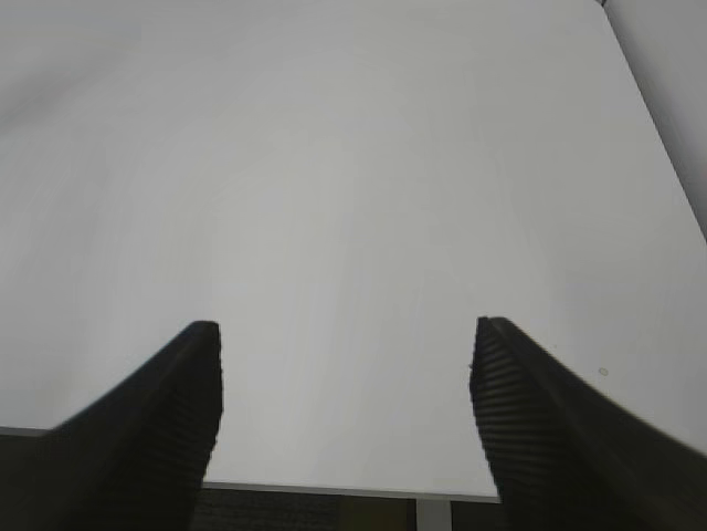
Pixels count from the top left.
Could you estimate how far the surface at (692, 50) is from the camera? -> About 45 cm
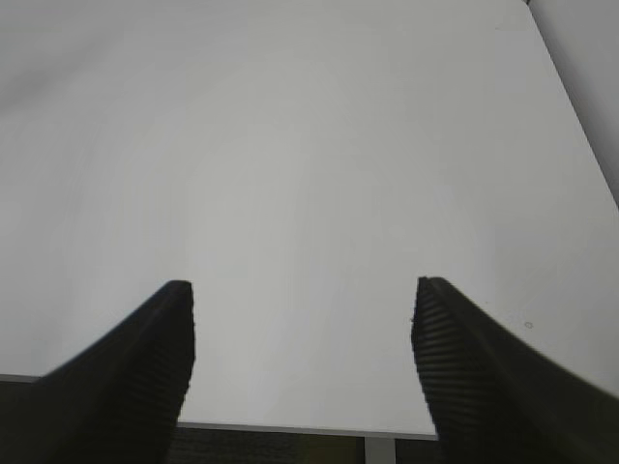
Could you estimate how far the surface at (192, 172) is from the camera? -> About 42 cm
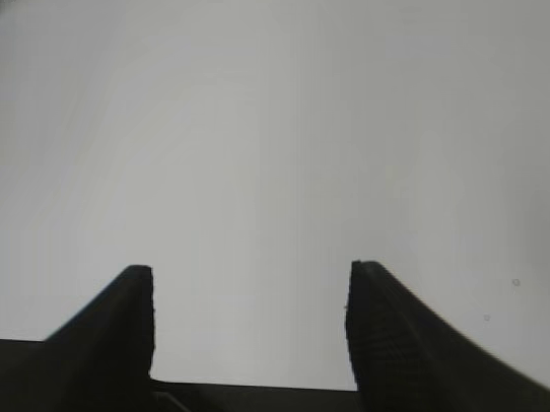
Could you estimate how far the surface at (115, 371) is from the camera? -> About 9 cm
